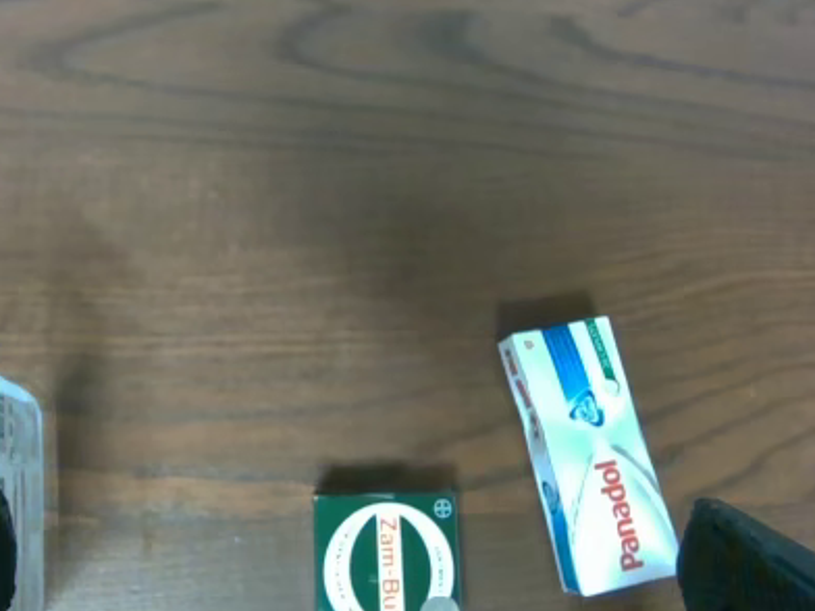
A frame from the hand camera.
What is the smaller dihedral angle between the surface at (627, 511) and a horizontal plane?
about 2°
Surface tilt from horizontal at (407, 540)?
about 2°
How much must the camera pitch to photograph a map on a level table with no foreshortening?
about 19°
